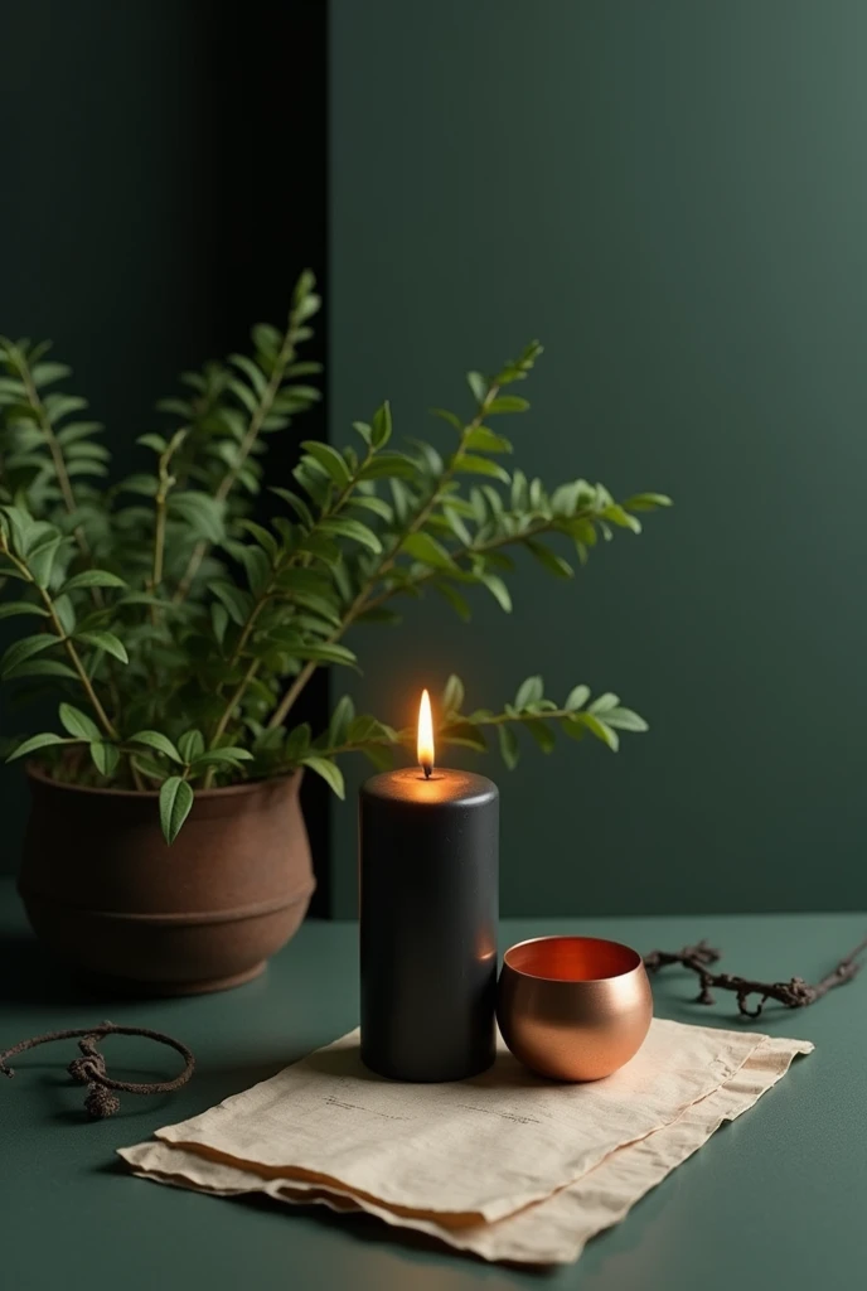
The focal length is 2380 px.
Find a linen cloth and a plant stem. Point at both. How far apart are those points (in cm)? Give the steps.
Linen cloth: pixel (476, 1137), depth ≈ 116.2 cm
Plant stem: pixel (384, 562), depth ≈ 138.4 cm
Gap in the image plane ≈ 29.1 cm
Depth gap = 138.4 − 116.2 = 22.2 cm
Straight-line distance = √(gap in the image plane² + depth gap²) = √(29.1² + 22.2²) = 36.6 cm
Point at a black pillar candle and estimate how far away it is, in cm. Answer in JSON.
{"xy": [430, 923], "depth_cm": 122.1}
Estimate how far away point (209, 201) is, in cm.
159.2
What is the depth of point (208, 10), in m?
1.573
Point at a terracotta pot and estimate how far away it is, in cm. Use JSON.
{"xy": [163, 885], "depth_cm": 132.3}
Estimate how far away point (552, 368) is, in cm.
150.5
